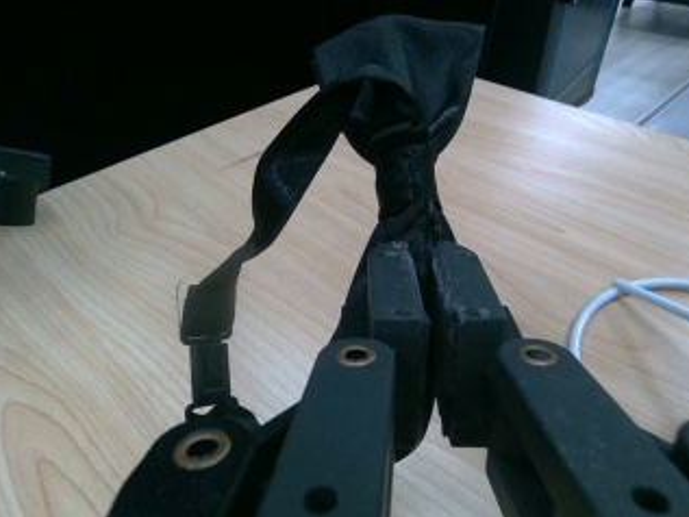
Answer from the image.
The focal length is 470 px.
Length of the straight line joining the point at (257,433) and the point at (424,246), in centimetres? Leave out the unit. 6.0
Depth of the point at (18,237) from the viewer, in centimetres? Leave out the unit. 32.2
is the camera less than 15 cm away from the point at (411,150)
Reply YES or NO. YES
